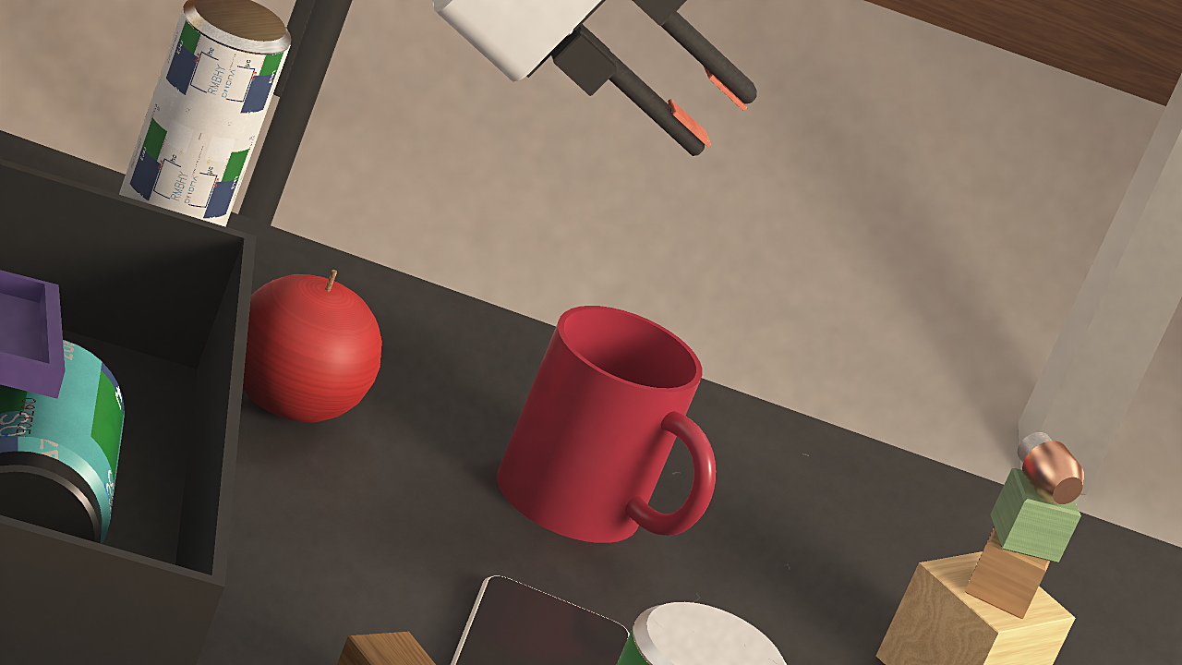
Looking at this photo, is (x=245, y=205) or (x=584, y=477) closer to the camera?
(x=584, y=477)

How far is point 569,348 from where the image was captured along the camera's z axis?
1.903 meters

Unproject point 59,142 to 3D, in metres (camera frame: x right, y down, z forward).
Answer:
(-0.448, -0.160, 3.536)

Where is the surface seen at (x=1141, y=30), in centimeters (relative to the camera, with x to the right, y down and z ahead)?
(58.7, -32.1, 446.7)

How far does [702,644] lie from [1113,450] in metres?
2.136

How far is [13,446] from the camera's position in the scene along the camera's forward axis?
5.569ft

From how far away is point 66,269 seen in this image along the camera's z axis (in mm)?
1911

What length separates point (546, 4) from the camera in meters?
2.039

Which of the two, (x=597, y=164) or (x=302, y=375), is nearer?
(x=302, y=375)

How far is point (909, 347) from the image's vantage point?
3772mm

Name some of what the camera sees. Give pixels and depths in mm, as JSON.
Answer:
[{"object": "cube", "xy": [969, 622], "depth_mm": 1893}, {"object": "block", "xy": [1006, 577], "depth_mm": 1892}]

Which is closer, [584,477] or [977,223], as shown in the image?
[584,477]

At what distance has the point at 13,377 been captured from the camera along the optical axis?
165.4 centimetres

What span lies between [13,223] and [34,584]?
297mm

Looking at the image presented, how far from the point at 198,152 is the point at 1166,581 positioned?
0.534 m

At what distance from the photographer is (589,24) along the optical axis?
163.32 inches

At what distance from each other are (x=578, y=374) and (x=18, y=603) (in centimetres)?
34.4

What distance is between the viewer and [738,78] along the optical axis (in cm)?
207.9
